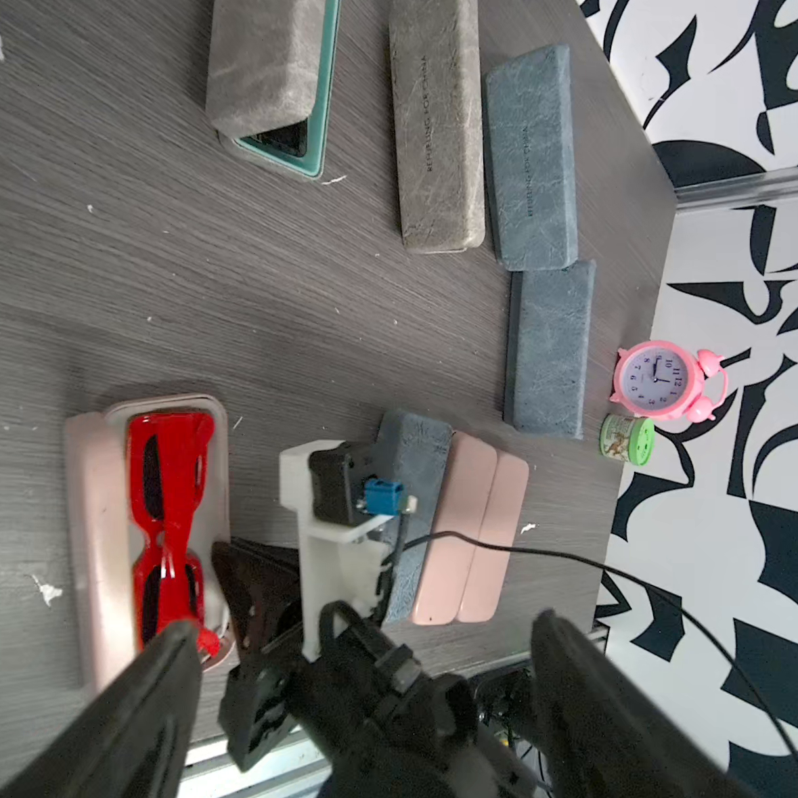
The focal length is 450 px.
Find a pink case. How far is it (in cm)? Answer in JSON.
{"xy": [490, 562], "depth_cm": 45.3}
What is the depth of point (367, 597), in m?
0.22
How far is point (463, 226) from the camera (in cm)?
31.2
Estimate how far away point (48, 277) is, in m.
0.22
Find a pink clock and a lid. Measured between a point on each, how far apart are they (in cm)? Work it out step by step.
Pink clock: at (661, 376), depth ≈ 65.2 cm
Lid: at (643, 435), depth ≈ 65.3 cm
Gap across the image ≈ 8.3 cm
Depth gap = 65.3 - 65.2 = 0.1 cm
Total distance = √(gap across the image² + depth gap²) = √(8.3² + 0.1²) = 8.3 cm
